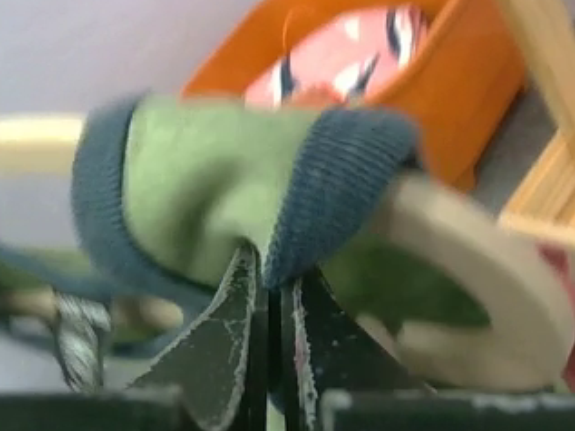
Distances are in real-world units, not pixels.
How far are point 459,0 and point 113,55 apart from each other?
1.532 feet

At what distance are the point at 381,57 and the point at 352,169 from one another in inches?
27.82

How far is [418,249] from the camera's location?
0.442ft

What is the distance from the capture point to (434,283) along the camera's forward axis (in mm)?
151

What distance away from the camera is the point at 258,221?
132 millimetres

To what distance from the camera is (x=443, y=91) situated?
65.4 centimetres

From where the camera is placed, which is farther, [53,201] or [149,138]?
[53,201]

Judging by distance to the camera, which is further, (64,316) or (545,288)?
(64,316)

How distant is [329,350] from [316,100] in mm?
648

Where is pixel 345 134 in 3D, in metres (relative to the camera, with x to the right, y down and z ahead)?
(0.010, -0.014, 0.126)

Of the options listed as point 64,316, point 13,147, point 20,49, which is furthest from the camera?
point 20,49

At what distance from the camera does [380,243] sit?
14.8 centimetres

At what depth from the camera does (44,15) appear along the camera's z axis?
84.8cm

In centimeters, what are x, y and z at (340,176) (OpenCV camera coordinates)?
(0.9, -0.7, 12.3)

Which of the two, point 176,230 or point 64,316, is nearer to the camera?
point 176,230

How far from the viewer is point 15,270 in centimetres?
30.3

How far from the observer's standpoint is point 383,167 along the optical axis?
0.411 ft

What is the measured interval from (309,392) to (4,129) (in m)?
0.147

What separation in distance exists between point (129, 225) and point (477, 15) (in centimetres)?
59.9

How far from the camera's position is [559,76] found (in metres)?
0.558

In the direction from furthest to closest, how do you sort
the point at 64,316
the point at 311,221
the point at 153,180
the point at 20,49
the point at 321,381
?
the point at 20,49
the point at 64,316
the point at 153,180
the point at 311,221
the point at 321,381

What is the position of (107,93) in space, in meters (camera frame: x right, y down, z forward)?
(-0.233, -0.159, 0.909)

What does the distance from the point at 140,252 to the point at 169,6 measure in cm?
85.5
